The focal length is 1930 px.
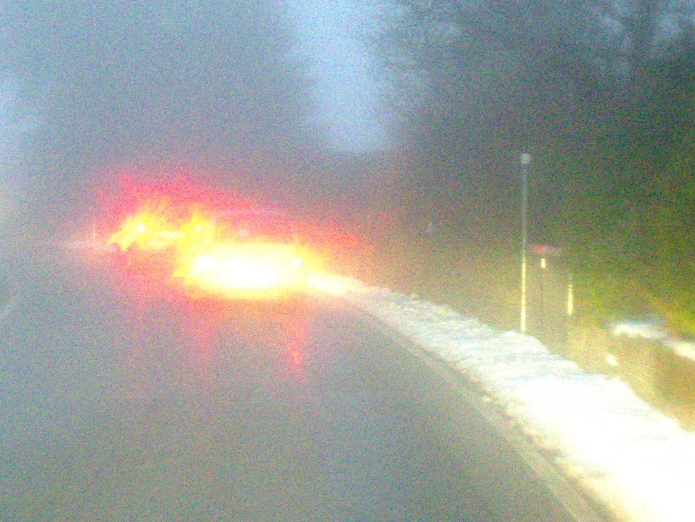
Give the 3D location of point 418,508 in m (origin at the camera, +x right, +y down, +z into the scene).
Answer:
(0.36, 1.23, 9.70)

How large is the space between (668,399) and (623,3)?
3.94 meters

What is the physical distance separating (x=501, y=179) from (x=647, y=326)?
5.90m

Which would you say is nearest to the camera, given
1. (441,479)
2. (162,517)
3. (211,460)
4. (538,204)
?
(162,517)

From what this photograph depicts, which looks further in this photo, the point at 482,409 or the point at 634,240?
the point at 634,240

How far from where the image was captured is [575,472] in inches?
443

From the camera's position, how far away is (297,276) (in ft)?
88.7

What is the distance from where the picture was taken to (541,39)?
17.2 metres

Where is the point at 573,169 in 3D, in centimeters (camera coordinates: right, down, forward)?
(199, -80, 1696)

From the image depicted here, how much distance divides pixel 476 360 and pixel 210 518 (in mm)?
9281

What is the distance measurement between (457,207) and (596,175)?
9.36 m

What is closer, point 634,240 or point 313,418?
point 313,418

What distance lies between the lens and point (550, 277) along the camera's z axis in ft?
65.5

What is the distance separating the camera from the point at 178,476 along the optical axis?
11090mm

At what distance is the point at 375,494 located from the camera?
10518mm

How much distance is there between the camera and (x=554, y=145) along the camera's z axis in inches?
689

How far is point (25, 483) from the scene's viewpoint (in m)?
10.9

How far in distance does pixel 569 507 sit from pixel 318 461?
77.3 inches

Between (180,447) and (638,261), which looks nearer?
(180,447)

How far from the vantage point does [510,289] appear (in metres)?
21.1

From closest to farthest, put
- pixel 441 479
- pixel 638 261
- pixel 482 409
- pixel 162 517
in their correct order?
pixel 162 517 → pixel 441 479 → pixel 482 409 → pixel 638 261

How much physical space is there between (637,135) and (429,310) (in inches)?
370

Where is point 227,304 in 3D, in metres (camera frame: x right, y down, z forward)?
(-1.67, 0.60, 26.90)
